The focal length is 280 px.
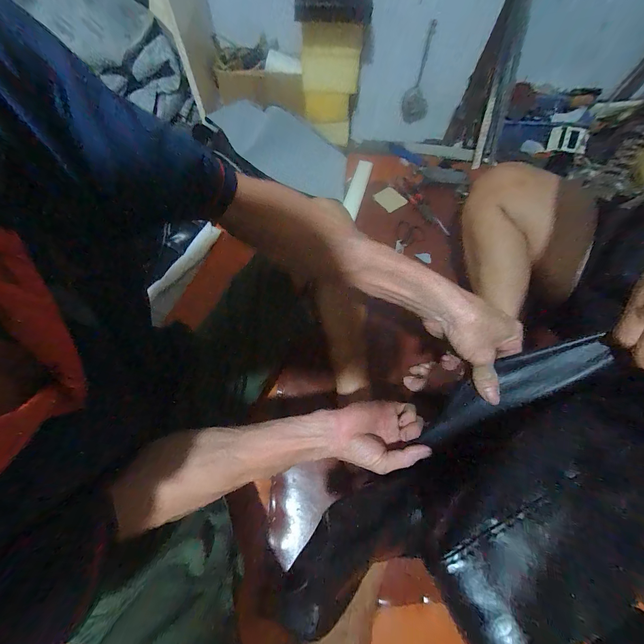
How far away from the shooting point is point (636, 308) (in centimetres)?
22.8

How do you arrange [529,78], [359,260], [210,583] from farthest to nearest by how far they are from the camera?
1. [529,78]
2. [210,583]
3. [359,260]

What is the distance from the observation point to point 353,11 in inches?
27.61

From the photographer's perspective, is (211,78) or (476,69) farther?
(211,78)

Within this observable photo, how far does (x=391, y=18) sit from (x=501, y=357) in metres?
0.858

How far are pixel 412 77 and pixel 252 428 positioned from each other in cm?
102.5

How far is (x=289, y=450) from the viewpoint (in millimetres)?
336

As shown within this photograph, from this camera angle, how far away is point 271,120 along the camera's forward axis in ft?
2.839

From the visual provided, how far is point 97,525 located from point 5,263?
0.272m

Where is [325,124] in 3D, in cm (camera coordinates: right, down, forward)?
(1.2, -64.0, 90.2)

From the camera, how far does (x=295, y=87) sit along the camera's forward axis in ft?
2.785

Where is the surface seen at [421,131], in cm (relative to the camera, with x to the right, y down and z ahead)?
(33.1, -63.7, 93.1)

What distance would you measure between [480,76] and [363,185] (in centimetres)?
39.9

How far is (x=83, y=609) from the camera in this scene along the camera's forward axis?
0.245 metres

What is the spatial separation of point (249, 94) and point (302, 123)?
0.802ft

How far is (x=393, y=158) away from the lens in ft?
3.056

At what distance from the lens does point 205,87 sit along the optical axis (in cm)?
92.3

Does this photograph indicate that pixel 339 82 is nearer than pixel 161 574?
No

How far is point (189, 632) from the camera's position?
296 mm

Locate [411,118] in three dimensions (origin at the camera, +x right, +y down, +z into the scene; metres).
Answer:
(0.289, -0.655, 0.897)

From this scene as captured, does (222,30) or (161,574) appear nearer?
(161,574)

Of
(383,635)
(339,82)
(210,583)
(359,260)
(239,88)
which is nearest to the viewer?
(359,260)

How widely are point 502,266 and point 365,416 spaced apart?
511 millimetres
